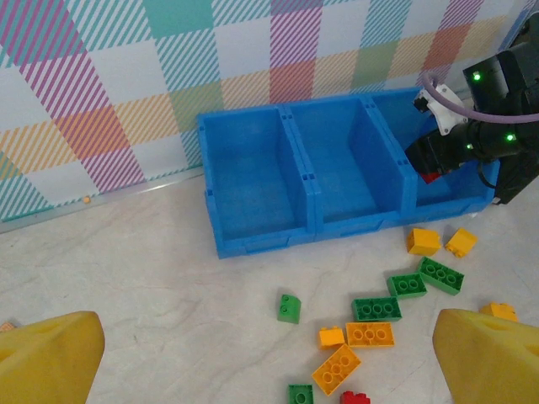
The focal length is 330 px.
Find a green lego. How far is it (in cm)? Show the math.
Position in the image: (436, 273)
Opposite edges: (435, 286), (444, 266)
Size in pixels = √((444 − 435)² + (286 − 266)²) = 22 px
Physical size ≈ 3.5 cm
Distance from the camera = focal length × physical size / size in pixels = 330 × 3.5 / 22 = 52.5 cm
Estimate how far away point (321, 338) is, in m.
0.444
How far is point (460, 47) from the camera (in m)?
0.698
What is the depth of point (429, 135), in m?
0.487
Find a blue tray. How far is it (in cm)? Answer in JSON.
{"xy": [306, 172], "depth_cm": 50.3}
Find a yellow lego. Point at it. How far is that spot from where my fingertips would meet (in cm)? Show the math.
Where the fingertips would meet: pixel (267, 328), depth ≈ 9.3 cm
Yellow lego: pixel (343, 362), depth ≈ 43.9 cm
Ahead = object depth − fingertip depth = 43.9 − 9.3 = 34.6 cm
Right of the fingertips ≈ 10.4 cm
Down from the fingertips ≈ 17.8 cm
Distance = √(ahead² + right² + down²) = √(34.6² + 10.4² + 17.8²) = 40.3 cm
